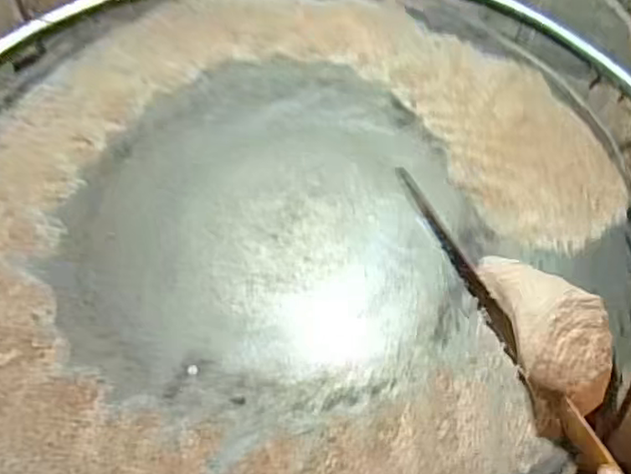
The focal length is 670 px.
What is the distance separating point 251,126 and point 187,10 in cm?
17.9

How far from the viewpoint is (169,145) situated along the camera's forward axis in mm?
687

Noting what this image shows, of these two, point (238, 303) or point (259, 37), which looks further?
point (259, 37)

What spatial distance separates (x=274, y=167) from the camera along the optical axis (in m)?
0.66

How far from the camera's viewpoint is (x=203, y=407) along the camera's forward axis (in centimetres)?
53.2

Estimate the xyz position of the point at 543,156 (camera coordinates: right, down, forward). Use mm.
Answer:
(224, -78, 646)

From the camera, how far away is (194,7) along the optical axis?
2.626 ft

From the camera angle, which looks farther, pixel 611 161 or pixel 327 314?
pixel 611 161

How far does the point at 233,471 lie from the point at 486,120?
0.41m

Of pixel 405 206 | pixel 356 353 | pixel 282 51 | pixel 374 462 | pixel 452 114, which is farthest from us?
pixel 282 51

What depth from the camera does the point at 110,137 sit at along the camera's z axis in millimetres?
703

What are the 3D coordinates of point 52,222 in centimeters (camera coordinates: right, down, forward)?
(-22.3, -0.5, 65.7)

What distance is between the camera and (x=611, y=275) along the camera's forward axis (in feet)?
1.84

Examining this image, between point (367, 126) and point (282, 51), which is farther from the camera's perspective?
point (282, 51)

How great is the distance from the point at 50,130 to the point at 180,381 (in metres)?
0.29

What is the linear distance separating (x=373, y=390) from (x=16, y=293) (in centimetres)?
31.3

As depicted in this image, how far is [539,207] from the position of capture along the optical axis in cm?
61.4

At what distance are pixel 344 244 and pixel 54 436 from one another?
0.28 m

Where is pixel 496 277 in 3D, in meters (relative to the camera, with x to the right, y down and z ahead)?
(0.150, 0.034, 0.538)

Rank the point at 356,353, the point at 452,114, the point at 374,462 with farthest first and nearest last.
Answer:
the point at 452,114
the point at 356,353
the point at 374,462

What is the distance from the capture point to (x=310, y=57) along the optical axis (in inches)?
29.48

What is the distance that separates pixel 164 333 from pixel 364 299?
0.542 feet

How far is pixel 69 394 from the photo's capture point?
0.55 metres
